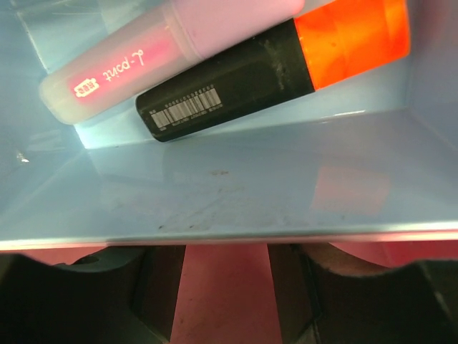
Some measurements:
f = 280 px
Operator: Can you tell me the distance from the gripper's fingers to the orange-capped marker at <344, 39>? (Unit: mm) Roughly is fine. Tell me briefly.
Robot: Roughly 95 mm.
Operator: Quick one: fingertip distance to the pink marker at <145, 59>? (Unit: mm) Roughly is fine. Tell me briefly.
Robot: My estimate: 83 mm.
Operator: The light blue bin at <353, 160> — left of the gripper or not?
Robot: Nope.
